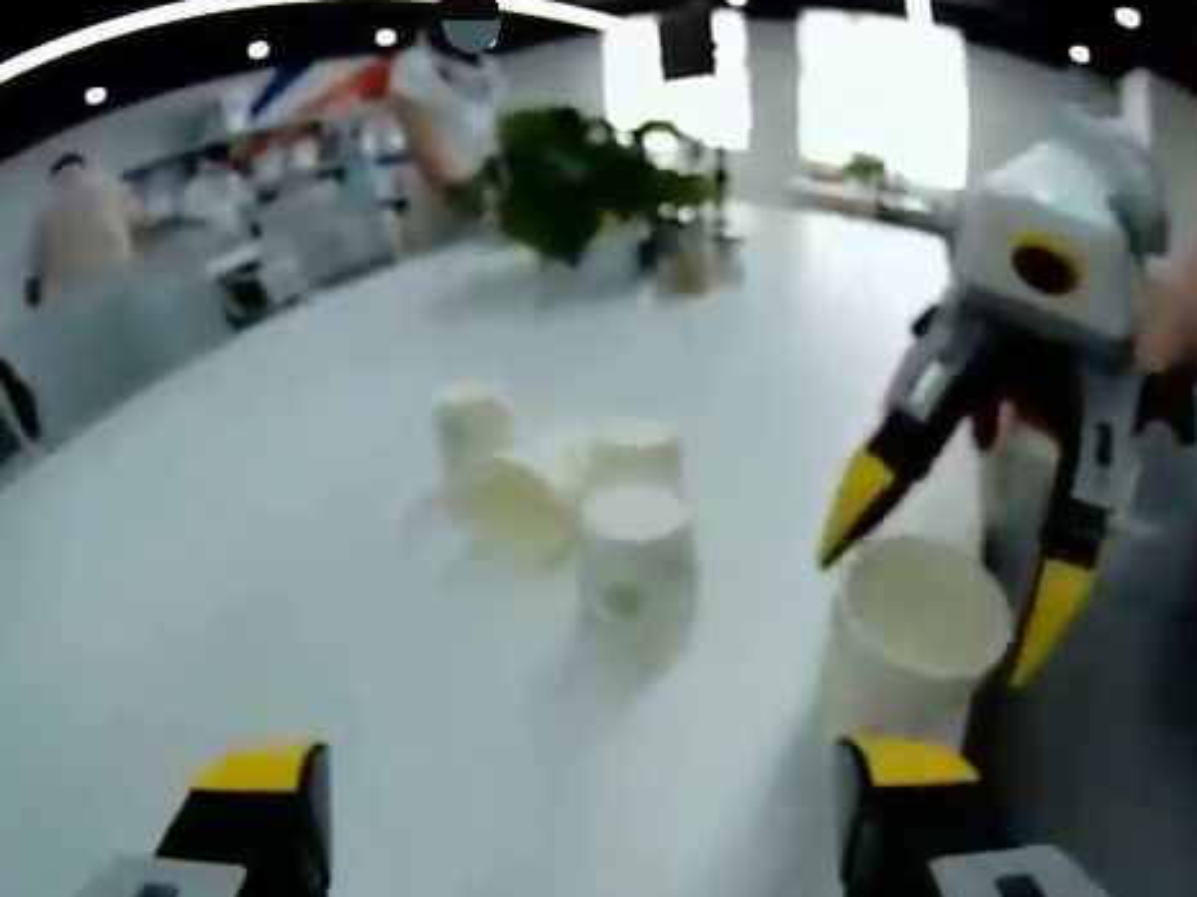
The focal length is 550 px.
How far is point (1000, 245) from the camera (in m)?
0.124
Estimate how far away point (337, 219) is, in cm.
223.7
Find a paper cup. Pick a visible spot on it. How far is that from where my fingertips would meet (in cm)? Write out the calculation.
Where the fingertips would meet: pixel (559, 724), depth ≈ 12.4 cm
Paper cup: pixel (630, 448), depth ≈ 29.5 cm
Ahead = object depth - fingertip depth = 29.5 - 12.4 = 17.1 cm
Right of the fingertips ≈ 3.6 cm
Down from the fingertips ≈ -8.6 cm
Straight-line distance = √(ahead² + right² + down²) = √(17.1² + 3.6² + (-8.6)²) = 19.5 cm
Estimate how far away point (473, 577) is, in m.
0.346
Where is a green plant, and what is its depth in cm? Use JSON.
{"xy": [561, 178], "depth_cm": 64.2}
